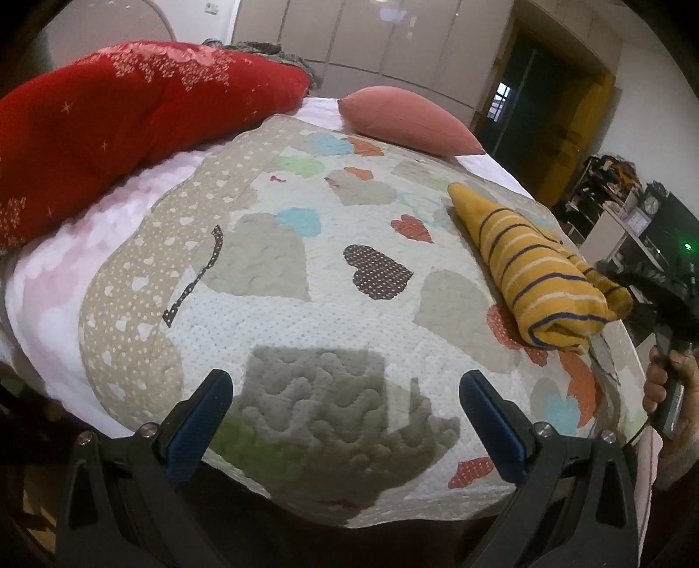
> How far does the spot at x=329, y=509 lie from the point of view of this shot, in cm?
13.9
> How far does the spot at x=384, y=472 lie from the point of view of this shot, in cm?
14.7
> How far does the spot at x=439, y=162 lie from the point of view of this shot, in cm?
64.4
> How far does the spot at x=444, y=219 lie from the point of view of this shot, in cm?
38.5
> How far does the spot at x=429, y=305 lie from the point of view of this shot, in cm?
24.1
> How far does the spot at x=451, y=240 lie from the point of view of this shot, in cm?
34.3
